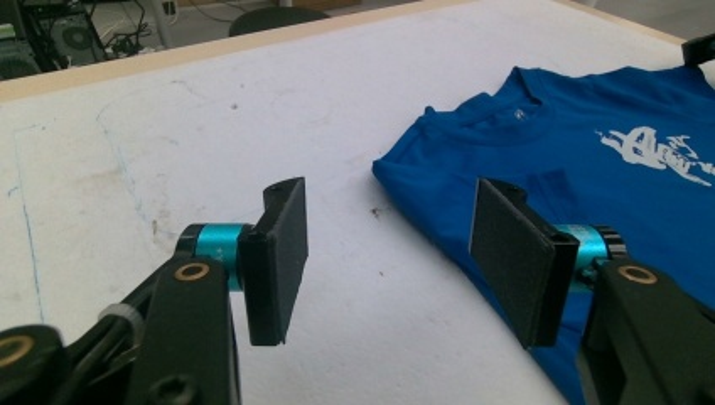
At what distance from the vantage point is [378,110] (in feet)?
1.005

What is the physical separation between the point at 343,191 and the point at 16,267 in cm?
17.8

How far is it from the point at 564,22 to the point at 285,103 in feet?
1.350

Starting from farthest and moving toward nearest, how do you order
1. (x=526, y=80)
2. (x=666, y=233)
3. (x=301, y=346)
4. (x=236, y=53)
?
(x=236, y=53) > (x=526, y=80) > (x=666, y=233) > (x=301, y=346)

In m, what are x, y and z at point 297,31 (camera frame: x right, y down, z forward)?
(-0.067, -0.192, 0.409)

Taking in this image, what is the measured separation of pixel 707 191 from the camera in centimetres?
25.7

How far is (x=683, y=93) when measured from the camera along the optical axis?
1.137 ft

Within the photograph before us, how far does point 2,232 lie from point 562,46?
530 millimetres

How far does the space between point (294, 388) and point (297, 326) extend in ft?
0.091

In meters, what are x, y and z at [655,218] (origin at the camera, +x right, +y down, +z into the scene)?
(0.193, 0.010, 0.236)

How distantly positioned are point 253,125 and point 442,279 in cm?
18.1

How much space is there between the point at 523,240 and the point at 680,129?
1.111 feet

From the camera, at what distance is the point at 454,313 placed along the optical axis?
18.3 cm

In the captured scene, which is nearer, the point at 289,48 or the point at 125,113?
the point at 125,113

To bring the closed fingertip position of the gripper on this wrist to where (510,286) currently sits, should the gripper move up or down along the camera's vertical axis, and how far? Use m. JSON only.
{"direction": "down", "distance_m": 0.018}

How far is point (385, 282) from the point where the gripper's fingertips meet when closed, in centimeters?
9.1

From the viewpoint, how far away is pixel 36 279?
0.597ft

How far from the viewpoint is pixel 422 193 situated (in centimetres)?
21.4

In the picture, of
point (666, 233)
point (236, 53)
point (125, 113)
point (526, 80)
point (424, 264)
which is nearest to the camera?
point (424, 264)

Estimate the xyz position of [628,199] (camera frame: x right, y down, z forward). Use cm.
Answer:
(18.4, -0.2, 24.7)

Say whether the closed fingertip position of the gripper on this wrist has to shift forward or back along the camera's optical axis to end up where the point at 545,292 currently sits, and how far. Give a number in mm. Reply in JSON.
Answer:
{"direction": "back", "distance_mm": 36}

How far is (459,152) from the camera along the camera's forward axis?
0.883ft

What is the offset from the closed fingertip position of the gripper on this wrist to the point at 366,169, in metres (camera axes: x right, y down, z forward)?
(-0.004, -0.025, 0.142)

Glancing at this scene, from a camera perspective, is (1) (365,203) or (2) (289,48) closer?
(1) (365,203)

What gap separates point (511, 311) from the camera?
0.285 feet

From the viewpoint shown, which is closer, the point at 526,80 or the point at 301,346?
the point at 301,346

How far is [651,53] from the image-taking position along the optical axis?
1.415ft
